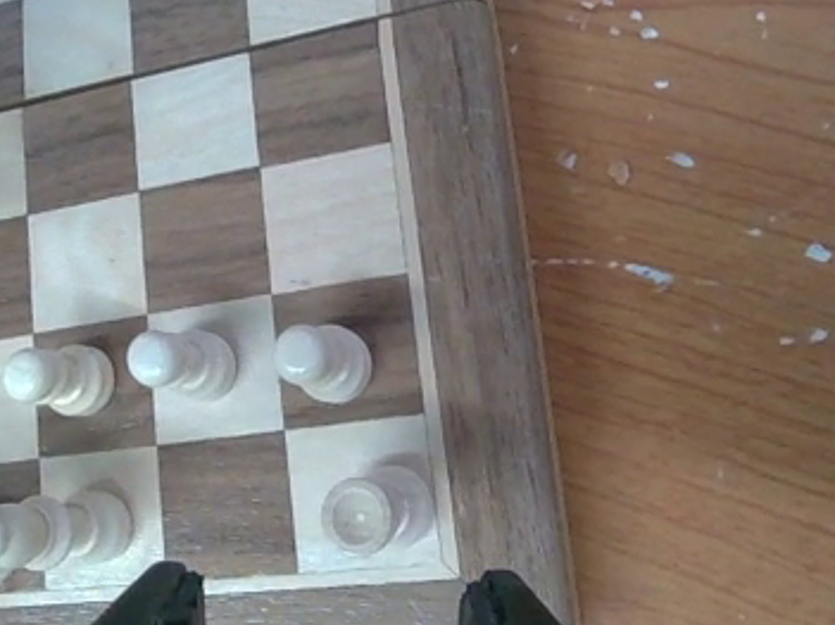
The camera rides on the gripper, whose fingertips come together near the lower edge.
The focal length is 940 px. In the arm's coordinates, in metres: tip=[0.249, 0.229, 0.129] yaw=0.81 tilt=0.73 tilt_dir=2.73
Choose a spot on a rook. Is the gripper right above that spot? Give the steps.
Rook: at (377, 504)
Spot straight below the gripper: (486, 542)
Gap right in the picture ~ -0.015 m
Gap up in the picture ~ 0.008 m
Picture right, in the arm's axes = (cos(yaw), sin(yaw)) = (cos(0.81), sin(0.81)) = (0.689, 0.724)
Picture up, in the arm's axes = (-sin(yaw), cos(yaw)) = (-0.724, 0.689)
Move = gap right * picture right + gap up * picture up = -0.015 * (0.689, 0.724) + 0.008 * (-0.724, 0.689) = (-0.016, -0.005) m
Goal = tip + move = (0.249, 0.229) + (-0.016, -0.005) = (0.233, 0.224) m
Distance to move = sqrt((-0.016)**2 + (-0.005)**2) = 0.017 m
Lined up (within 0.02 m)? 0.017 < 0.02, so yes
